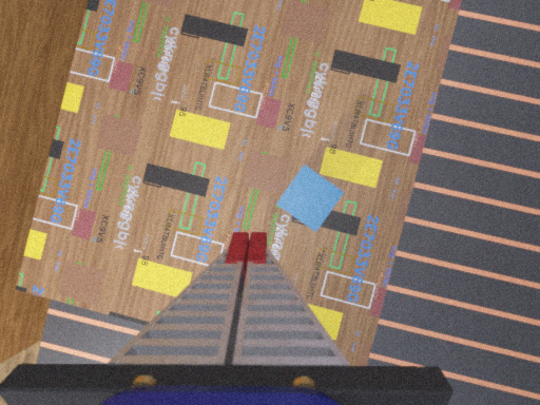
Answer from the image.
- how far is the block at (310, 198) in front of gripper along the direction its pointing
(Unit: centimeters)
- 8.6 cm
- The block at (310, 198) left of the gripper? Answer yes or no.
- no
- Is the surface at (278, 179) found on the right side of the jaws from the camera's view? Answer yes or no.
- yes
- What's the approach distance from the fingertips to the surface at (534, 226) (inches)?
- 4.3 in
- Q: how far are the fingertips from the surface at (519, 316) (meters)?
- 0.285 m
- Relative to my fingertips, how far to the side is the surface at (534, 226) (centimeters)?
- right by 25.9 cm
